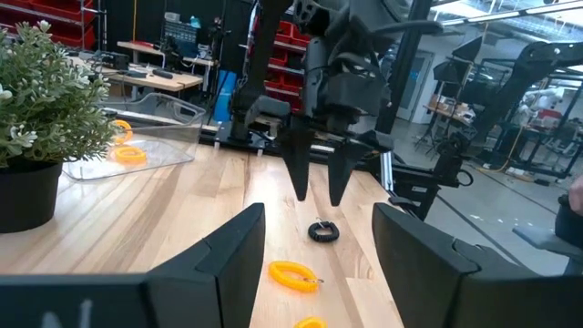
From one end to the other, the orange spring keychain at [304, 285] is roughly 6.4 cm.
The camera is separated from the orange spring keychain at [304, 285] by 34.5 cm.
From the viewpoint of this photo, the black spring keychain at [324, 224] is 48.2 cm away.
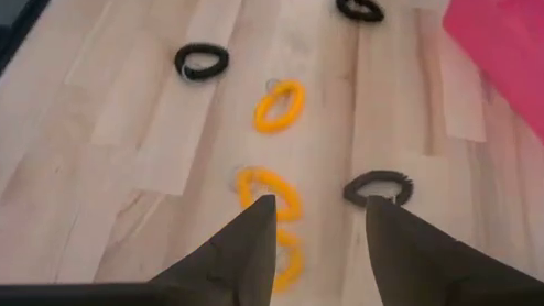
The camera is separated from the black keychain at [195, 75] by 34.5 cm.
From the viewpoint of this photo, the orange spring keychain at [287, 87] is 35.5 cm away.
